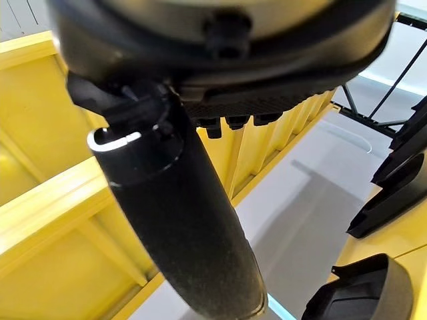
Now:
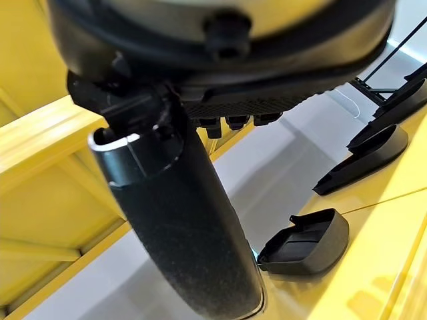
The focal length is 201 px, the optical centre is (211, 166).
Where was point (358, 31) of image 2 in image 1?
on the gripper
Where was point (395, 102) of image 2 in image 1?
[411, 131]
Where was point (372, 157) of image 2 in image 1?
[407, 189]
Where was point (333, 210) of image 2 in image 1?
[384, 255]
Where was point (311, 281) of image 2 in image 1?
out of view
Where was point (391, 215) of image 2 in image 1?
out of view
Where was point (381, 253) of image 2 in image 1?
out of view
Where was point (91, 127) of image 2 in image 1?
hidden
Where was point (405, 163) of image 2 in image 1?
out of view
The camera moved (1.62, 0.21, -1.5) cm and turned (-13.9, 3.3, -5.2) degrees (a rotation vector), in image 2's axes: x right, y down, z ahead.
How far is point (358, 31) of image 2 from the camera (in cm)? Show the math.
Same point in image 1: it moves with the camera, so can't triangulate
Depth by eye ≈ 4.9 cm
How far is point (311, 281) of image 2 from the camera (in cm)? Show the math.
Same point in image 1: out of view, so can't triangulate
Depth by eye ≈ 32.5 cm
